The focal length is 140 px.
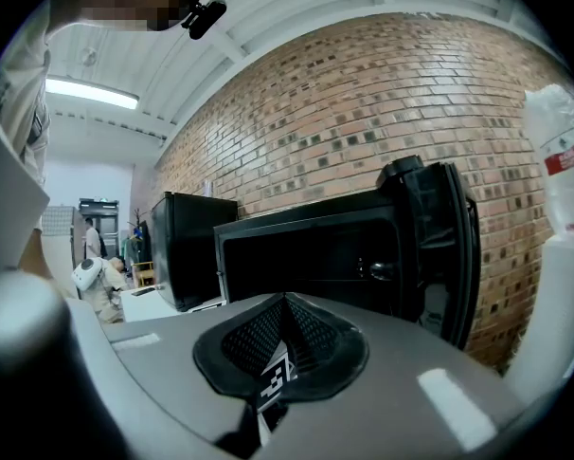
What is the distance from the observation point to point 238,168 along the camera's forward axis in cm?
80.2

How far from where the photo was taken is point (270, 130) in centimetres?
68.2

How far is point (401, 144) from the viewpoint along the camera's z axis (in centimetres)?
41.0

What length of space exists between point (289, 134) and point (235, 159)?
38.8 cm

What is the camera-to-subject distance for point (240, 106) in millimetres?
798

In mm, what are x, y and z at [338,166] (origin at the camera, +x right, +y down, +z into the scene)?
(211, -257, 533)

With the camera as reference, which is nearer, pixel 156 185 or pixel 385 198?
pixel 385 198

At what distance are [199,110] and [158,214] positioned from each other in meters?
1.437

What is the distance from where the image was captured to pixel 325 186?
0.565m

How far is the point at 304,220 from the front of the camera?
0.194 meters

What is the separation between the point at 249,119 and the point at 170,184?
54.28 inches

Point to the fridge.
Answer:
[302, 259]

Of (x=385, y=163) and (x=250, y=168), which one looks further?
(x=250, y=168)

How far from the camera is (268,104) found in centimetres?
68.2

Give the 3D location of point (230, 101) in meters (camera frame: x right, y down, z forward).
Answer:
(-0.450, -1.034, 0.853)

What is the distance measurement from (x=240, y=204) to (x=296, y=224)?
67.8 centimetres

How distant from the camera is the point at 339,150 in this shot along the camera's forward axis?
0.526m

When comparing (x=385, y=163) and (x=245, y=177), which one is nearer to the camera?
(x=385, y=163)
